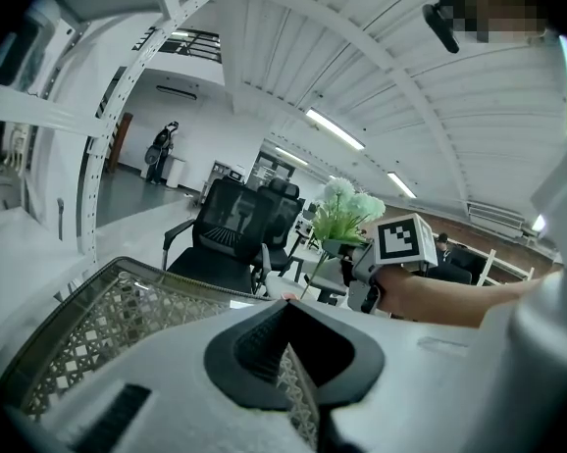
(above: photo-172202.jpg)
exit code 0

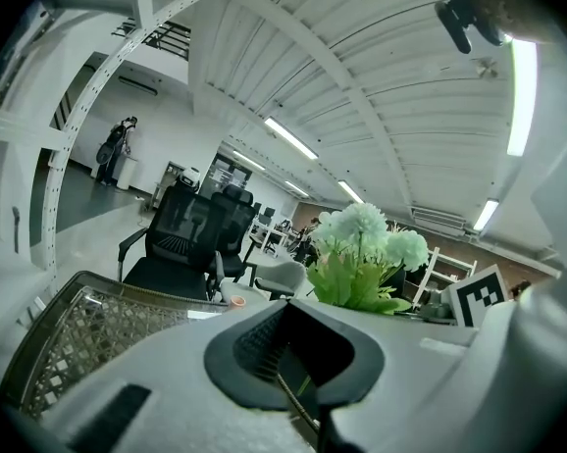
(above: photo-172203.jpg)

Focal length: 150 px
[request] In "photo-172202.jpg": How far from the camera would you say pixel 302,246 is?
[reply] ~391 centimeters.
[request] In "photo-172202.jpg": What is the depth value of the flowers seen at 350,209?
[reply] ~27 centimeters.
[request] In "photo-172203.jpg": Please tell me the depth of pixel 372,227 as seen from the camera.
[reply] ~15 centimeters.
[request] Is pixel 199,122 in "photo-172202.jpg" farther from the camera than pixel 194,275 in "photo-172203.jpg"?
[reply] Yes.
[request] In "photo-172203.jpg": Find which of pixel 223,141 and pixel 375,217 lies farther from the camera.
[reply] Pixel 223,141.
